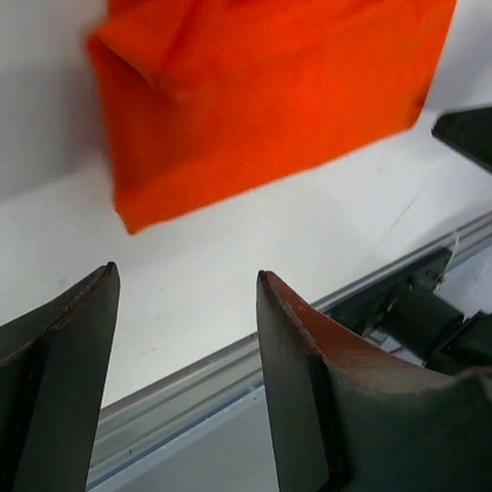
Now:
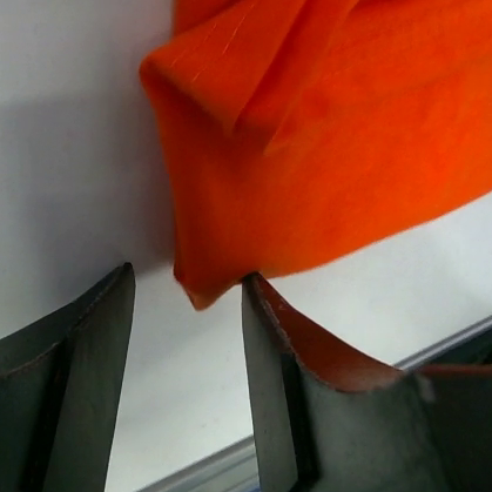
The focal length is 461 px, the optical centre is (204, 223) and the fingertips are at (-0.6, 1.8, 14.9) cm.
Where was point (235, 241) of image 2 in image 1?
[159, 173]
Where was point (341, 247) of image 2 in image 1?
[243, 183]
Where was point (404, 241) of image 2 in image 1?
[297, 188]
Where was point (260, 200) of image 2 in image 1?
[176, 141]
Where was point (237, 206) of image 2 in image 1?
[160, 145]
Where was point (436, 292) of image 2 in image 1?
[333, 239]
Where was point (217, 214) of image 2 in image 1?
[145, 150]
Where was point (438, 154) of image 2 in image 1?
[310, 114]
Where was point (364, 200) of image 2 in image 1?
[257, 146]
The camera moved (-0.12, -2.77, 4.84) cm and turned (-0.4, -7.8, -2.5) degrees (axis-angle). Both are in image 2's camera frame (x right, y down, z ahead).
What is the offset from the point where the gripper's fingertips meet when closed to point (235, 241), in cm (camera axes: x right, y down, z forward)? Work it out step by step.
Same point in image 1: (159, 173)
Lens distortion: small
Corrected for the turn = (159, 173) rotated by (0.4, 7.8, 2.5) degrees = (224, 169)
Disparity in y = 169 - 241 = -72 px
Pixels from centre = 169 - 223 = -54 px
Depth = (focal length × move down - pixels from centre × move ahead) / disparity = (461 × (-2.77) - (-54) × 4.84) / (-72) = (-1276.97 - (-261.36)) / (-72) = -1015.61 / (-72) = 14.1 cm
Right of the camera = (x - centre x) × depth / focal length = (235 - 204) × 14.1 / 461 = 0.9 cm
Down from the camera = (y - centre y) × depth / focal length = (241 - 223) × 14.1 / 461 = 0.6 cm
From the fingertips = (right, down, depth) - fingertips = (0.9, 0.6, 14.1) - (-0.6, 1.8, 14.9) = (1.5, -1.2, -0.8) cm
Between the fingers? maybe
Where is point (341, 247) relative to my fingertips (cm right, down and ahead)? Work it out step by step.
Same point in image 1: (243, 183)
Lens distortion: small
Corrected for the turn = (243, 183) rotated by (0.4, 7.8, 2.5) degrees = (309, 182)
Disparity in y = 182 - 247 = -65 px
Pixels from centre = 182 - 223 = -41 px
Depth = (focal length × move down - pixels from centre × move ahead) / disparity = (461 × (-2.77) - (-41) × 4.84) / (-65) = (-1276.97 - (-198.44)) / (-65) = -1078.53 / (-65) = 16.6 cm
Right of the camera = (x - centre x) × depth / focal length = (341 - 204) × 16.6 / 461 = 4.9 cm
Down from the camera = (y - centre y) × depth / focal length = (247 - 223) × 16.6 / 461 = 0.9 cm
From the fingertips = (right, down, depth) - fingertips = (4.9, 0.9, 16.6) - (-0.6, 1.8, 14.9) = (5.5, -0.9, 1.7) cm
Between the fingers? no
